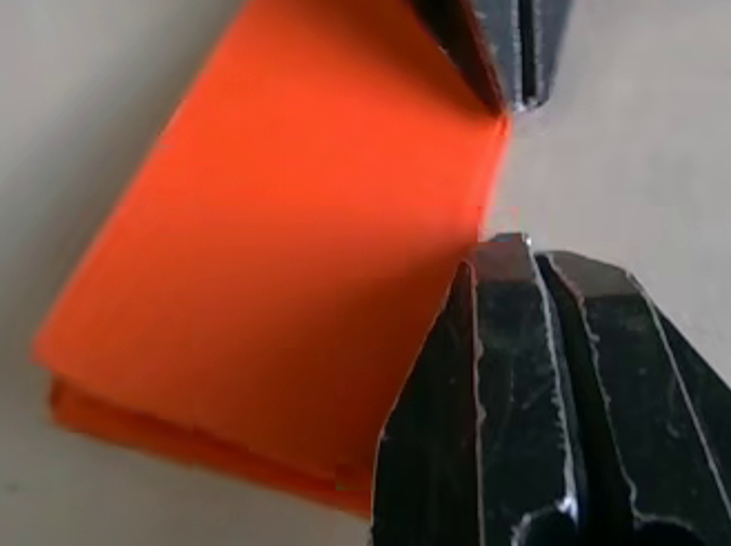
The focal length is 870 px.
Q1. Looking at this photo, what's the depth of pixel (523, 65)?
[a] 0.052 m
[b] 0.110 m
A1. [b] 0.110 m

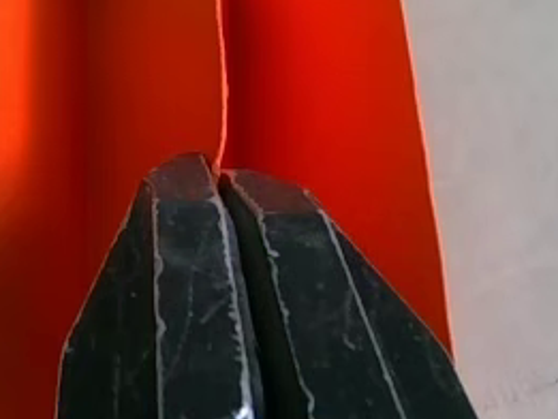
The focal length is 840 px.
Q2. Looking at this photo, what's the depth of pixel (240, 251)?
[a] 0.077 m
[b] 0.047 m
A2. [a] 0.077 m

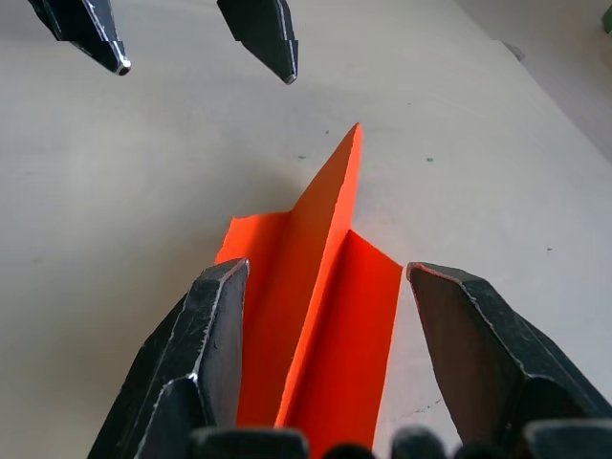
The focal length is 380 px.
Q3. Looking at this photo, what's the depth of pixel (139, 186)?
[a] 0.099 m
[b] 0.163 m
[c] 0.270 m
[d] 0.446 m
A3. [b] 0.163 m

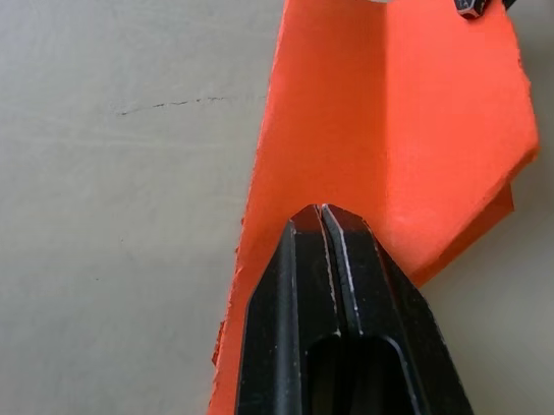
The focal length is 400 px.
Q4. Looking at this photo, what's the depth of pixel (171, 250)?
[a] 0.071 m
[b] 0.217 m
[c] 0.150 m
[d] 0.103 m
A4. [d] 0.103 m

